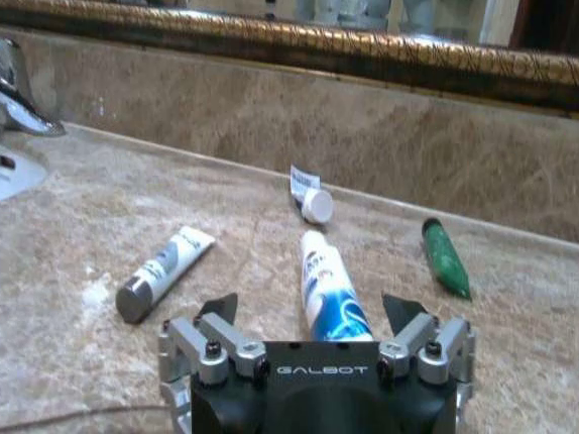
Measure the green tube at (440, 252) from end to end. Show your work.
Physical size ~ 9.5 cm
Edge pixels: (425, 221), (462, 297)
Size in pixels = sqrt((462 - 425)**2 + (297 - 221)**2) = 85 px
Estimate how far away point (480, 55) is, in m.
0.417
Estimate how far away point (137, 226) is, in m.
0.349
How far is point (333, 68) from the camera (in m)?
0.488
